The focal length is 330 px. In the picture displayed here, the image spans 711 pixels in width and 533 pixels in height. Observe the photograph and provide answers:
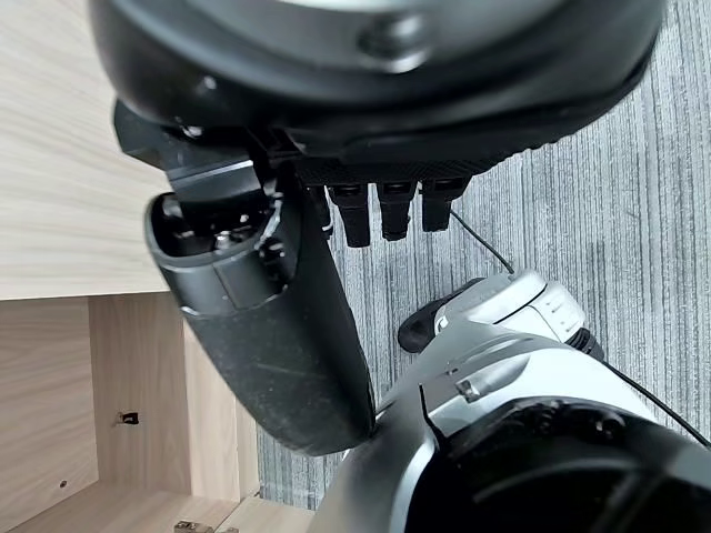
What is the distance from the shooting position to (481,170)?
79 mm

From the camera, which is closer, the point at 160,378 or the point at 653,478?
the point at 653,478

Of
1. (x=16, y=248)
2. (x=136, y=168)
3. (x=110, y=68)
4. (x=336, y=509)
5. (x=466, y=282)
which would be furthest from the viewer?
(x=466, y=282)

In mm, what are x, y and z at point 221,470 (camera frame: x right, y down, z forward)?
(-232, 341, 589)

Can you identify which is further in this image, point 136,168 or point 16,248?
point 136,168

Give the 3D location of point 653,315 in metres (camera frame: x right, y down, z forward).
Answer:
(0.452, 0.060, 0.504)

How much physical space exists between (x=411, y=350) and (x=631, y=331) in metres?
0.333

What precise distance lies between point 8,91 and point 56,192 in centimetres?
9.2

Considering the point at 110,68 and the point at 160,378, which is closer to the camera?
the point at 110,68

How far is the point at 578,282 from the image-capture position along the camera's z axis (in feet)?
1.729

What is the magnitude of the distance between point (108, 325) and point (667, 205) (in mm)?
962

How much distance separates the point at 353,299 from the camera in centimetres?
61.3

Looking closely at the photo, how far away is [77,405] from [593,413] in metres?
0.820

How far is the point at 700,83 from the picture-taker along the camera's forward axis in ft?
1.609

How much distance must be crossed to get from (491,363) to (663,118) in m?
0.634

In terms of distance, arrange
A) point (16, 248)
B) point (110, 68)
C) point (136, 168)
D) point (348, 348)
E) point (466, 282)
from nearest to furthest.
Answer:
point (110, 68), point (348, 348), point (16, 248), point (136, 168), point (466, 282)

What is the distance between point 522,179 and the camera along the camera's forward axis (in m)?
0.544

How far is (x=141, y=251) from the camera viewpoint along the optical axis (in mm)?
419

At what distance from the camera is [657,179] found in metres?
0.505

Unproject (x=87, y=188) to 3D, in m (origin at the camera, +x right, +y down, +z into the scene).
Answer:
(-0.286, -0.094, 0.361)

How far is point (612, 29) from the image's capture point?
0.154ft

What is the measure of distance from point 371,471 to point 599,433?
0.054 metres

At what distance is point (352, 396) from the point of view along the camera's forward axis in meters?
0.079
